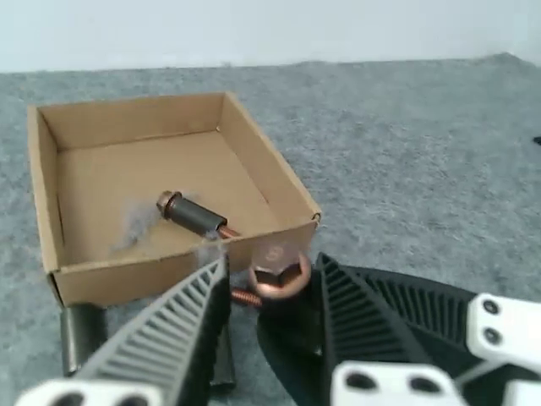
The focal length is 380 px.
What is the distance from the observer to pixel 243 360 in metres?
0.211

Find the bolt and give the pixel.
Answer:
[275, 272]

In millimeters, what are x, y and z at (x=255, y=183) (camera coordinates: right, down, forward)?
(-12, -19, 335)

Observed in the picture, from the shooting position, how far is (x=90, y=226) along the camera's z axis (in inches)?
10.99

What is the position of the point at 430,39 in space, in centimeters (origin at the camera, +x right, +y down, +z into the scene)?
(25.5, -26.3, 60.7)

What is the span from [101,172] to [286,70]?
0.278 m

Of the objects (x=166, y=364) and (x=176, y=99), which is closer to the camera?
(x=166, y=364)

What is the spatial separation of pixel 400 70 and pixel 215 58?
10.01 inches

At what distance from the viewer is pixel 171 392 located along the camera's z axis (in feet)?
0.235

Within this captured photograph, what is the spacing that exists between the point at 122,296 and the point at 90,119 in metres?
0.177

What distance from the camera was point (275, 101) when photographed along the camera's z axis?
443mm

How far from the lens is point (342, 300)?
0.102 metres

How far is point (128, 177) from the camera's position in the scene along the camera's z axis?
0.321 meters

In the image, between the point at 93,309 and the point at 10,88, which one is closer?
the point at 93,309

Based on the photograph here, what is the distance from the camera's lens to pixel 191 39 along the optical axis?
0.481 meters

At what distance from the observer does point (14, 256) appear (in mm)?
229

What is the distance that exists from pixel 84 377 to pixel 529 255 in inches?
14.16

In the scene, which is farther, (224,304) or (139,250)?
(139,250)
